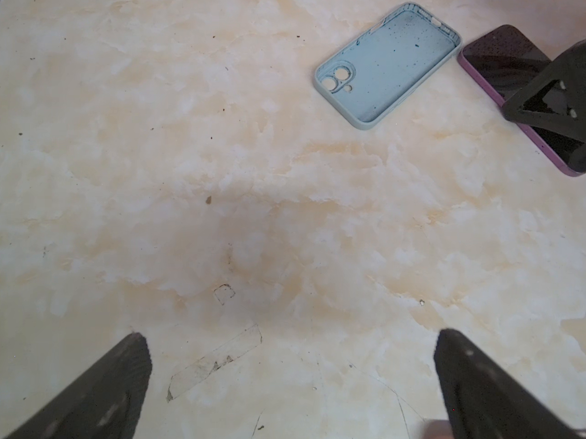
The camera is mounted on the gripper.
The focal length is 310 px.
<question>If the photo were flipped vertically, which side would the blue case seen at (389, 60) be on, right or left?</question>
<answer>right</answer>
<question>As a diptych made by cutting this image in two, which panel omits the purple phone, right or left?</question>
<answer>left</answer>
